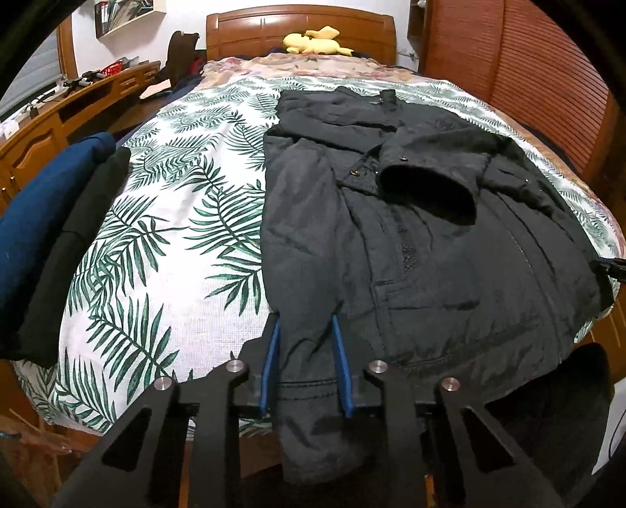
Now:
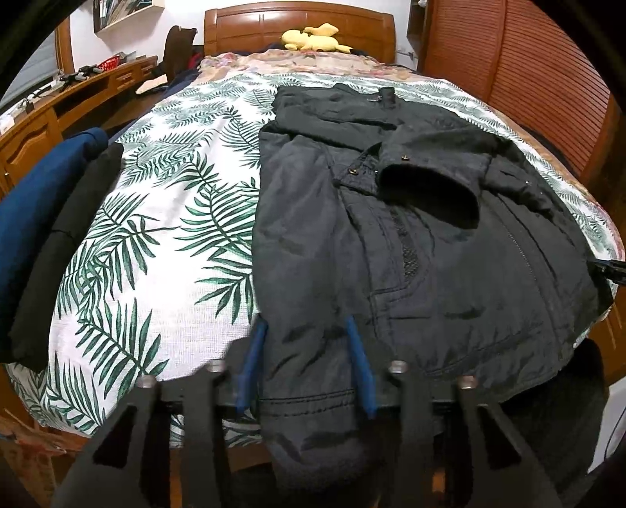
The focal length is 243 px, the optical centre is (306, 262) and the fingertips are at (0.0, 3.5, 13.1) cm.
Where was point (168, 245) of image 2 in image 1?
[178, 244]
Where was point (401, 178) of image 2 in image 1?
[400, 178]
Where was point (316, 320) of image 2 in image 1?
[321, 310]
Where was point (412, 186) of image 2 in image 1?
[411, 186]
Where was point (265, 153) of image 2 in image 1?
[269, 156]
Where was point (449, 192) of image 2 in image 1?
[447, 191]
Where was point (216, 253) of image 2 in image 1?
[225, 252]
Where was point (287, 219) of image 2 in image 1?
[292, 218]
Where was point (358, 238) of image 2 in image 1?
[359, 235]
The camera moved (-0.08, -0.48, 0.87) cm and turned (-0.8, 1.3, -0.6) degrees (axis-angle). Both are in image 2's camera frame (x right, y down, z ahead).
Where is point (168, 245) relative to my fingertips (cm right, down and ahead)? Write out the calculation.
Same point in image 1: (178, 244)
Lens distortion: too large to triangulate
Estimated depth: about 16.4 cm
Right of the camera: about -10.6 cm
Down from the camera: about -1.3 cm
Offset = (right, down, depth) - fingertips = (-10.6, -1.3, 16.4) - (0.0, 3.5, 13.1) = (-10.6, -4.8, 3.3) cm
Is that point where the fingertips would close? no
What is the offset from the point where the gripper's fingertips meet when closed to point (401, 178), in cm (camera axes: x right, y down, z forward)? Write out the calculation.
Same point in image 1: (400, 178)
Lens distortion: too large to triangulate
Estimated depth: about 18.8 cm
Right of the camera: about 8.2 cm
Down from the camera: about -7.2 cm
Offset = (right, down, depth) - fingertips = (8.2, -7.2, 18.8) - (0.0, 3.5, 13.1) = (8.2, -10.7, 5.7) cm
Is that point where the fingertips would close? no
